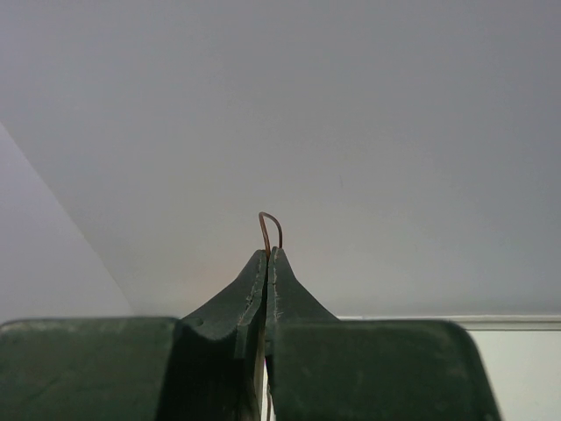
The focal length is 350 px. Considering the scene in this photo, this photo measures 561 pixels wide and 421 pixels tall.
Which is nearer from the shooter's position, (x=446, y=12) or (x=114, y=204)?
(x=446, y=12)

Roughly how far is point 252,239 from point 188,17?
41.3cm

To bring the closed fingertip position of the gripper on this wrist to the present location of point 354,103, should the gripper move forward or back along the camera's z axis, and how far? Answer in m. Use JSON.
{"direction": "forward", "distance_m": 0.360}

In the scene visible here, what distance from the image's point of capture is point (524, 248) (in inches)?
22.45

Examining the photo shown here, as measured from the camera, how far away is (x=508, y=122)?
18.60 inches

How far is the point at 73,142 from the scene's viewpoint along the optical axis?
0.702 metres

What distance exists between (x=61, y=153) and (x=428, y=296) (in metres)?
0.812

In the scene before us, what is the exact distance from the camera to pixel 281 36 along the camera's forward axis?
0.477 meters

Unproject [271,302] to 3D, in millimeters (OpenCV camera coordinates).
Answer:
(-3, 23, 89)

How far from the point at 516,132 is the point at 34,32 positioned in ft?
2.516

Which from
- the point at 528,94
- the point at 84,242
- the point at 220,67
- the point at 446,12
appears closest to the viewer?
the point at 446,12

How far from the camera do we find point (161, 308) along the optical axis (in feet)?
3.168

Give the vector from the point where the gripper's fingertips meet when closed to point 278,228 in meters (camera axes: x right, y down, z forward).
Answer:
(-0.002, 0.011, 0.534)

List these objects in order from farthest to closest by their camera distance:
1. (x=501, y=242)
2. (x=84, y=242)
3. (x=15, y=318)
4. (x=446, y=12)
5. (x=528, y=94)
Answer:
(x=84, y=242), (x=15, y=318), (x=501, y=242), (x=528, y=94), (x=446, y=12)

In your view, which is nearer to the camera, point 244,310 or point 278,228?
point 244,310

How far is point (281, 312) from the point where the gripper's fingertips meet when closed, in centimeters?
6.8

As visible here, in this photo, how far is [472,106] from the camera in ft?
1.549

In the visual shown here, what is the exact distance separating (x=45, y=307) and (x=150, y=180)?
1.197ft

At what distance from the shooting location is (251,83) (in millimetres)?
529

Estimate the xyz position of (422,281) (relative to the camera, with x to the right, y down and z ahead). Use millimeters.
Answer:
(271, 131, 665)

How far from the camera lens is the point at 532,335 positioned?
1.979ft

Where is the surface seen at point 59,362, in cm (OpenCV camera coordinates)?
(-2.1, 1.4, 3.2)

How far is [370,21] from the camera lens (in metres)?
0.440

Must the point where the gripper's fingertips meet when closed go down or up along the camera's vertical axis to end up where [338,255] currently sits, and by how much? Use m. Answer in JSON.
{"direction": "down", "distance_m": 0.065}

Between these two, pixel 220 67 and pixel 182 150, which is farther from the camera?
pixel 182 150

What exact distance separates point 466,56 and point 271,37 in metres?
0.258

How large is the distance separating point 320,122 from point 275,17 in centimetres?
15.9
